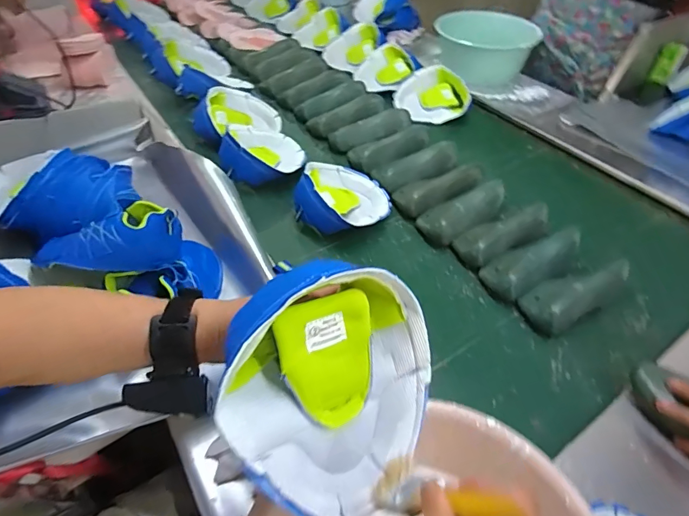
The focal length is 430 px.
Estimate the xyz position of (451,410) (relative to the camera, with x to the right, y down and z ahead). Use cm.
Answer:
(11.1, 15.7, 43.3)

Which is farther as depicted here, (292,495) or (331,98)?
(331,98)

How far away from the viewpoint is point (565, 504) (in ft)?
1.205

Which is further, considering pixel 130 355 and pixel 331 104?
pixel 331 104

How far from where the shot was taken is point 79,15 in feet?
5.715

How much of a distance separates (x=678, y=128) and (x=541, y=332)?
0.777m

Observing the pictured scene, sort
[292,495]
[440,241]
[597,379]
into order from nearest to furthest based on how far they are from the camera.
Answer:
[292,495] → [597,379] → [440,241]

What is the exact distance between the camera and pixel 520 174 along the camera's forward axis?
102.0 cm

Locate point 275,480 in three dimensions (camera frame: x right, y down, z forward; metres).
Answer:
(-0.046, 0.151, 0.290)

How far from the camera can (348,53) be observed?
1.439 m

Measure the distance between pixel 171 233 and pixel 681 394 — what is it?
2.314ft

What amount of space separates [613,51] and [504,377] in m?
1.100

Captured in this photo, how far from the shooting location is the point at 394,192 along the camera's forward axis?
3.031 ft

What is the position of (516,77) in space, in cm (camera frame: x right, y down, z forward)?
(57.2, -59.9, 138.7)

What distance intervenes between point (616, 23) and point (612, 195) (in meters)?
0.590

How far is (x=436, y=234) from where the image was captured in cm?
82.0

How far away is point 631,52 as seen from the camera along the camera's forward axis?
1.135m

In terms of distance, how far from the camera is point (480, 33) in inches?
51.86

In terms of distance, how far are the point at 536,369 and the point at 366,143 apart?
2.137ft

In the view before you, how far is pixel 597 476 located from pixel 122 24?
1934 millimetres

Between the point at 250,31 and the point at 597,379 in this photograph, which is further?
the point at 250,31

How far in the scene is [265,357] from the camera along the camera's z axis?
342 millimetres

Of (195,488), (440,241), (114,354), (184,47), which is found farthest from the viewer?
(184,47)
